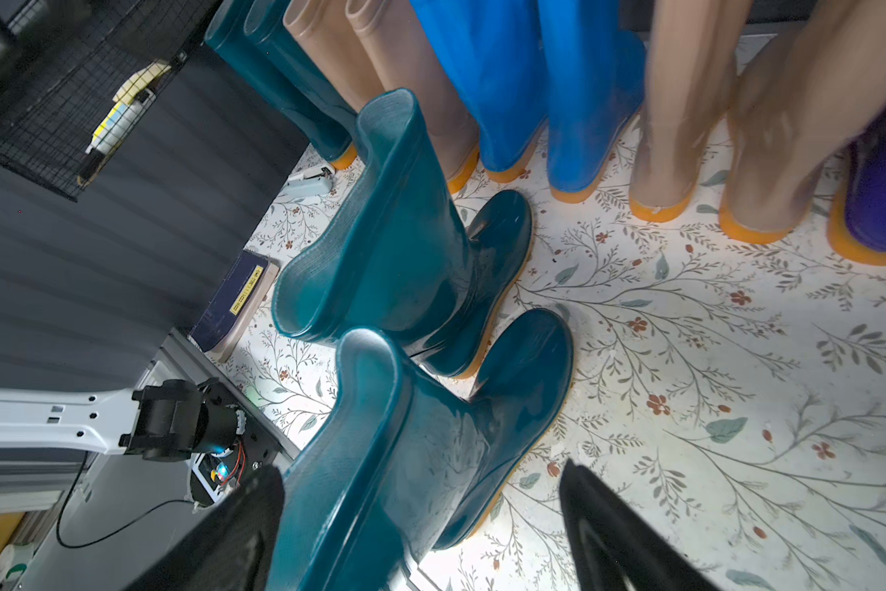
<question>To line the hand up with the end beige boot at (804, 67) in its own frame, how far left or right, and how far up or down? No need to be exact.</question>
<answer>10 in right, 4 in up.</answer>
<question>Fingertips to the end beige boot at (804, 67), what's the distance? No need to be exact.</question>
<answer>Approx. 13 in.</answer>
